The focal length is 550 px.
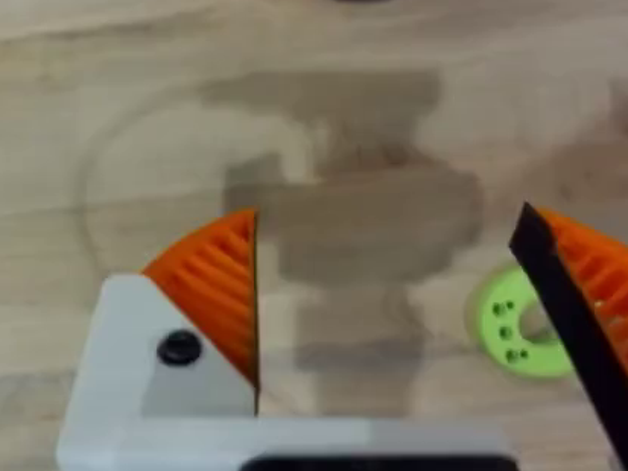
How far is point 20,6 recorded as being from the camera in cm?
42.2

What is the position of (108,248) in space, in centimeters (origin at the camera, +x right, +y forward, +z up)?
(-16.7, 43.6, -1.1)

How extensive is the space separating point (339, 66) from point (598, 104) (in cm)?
19.7

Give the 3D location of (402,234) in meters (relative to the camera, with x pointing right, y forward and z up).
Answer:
(0.068, 0.446, 0.001)

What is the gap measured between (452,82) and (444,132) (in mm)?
39

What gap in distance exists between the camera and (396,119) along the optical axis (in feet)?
1.445

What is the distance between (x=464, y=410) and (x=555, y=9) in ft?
1.040

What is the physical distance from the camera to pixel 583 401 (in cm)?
46.0

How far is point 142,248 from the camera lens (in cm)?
43.7

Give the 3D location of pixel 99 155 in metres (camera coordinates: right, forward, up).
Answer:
(-0.173, 0.431, 0.065)

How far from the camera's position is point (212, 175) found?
43.7cm

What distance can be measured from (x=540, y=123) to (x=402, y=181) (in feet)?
0.368

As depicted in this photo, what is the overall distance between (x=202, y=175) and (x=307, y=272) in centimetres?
11.5

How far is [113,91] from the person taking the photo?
0.430 m

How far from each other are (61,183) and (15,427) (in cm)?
20.9

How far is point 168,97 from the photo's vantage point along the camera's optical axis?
1.418ft

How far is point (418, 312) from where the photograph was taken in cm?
45.0

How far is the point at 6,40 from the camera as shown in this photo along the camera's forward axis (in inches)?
16.65
